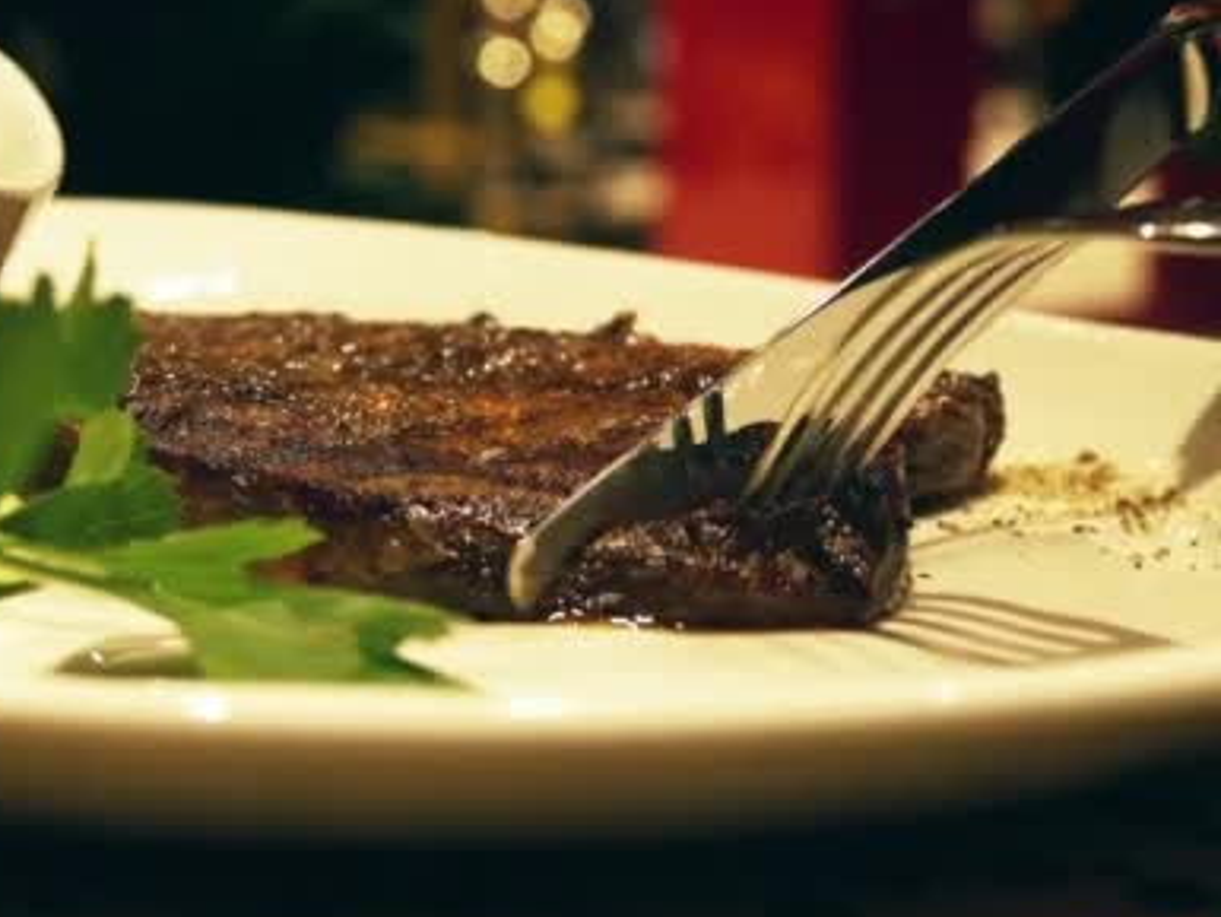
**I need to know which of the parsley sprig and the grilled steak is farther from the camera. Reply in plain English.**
Looking at the parsley sprig and the grilled steak, the one further back is the grilled steak.

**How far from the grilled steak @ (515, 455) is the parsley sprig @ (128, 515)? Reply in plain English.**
The parsley sprig @ (128, 515) and the grilled steak @ (515, 455) are 9.9 centimetres apart.

